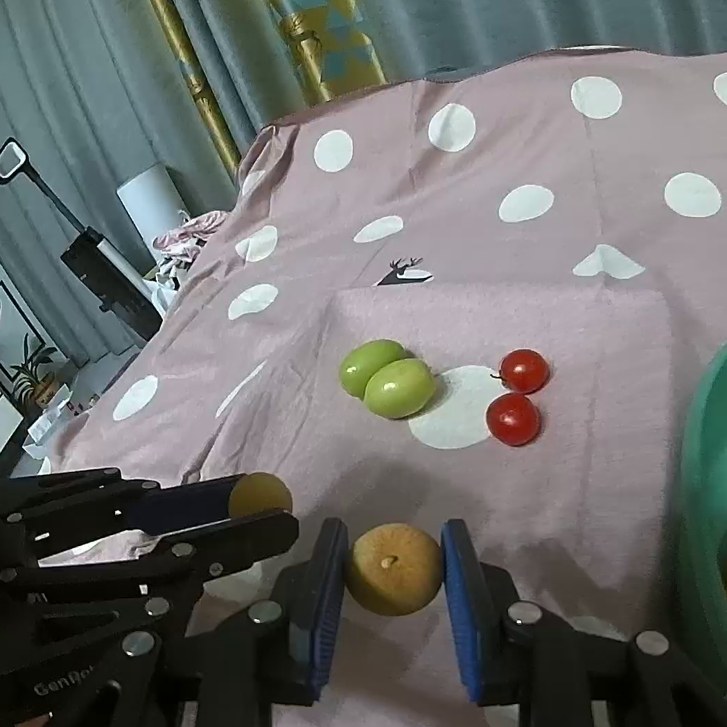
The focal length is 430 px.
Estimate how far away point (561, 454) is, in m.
0.210
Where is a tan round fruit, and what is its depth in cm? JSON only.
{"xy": [393, 577], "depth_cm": 10.2}
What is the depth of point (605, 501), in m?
0.171
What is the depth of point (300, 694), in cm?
6.3
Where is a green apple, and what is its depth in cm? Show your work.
Location: (401, 389)
Opposite edges: (366, 406), (431, 373)
Span in pixels = √((431 - 366)² + (406 - 373)²) = 73 px
Real span ≈ 4.6 cm
Distance = focal length × real span / span in pixels = 430 × 4.6 / 73 = 27.1 cm
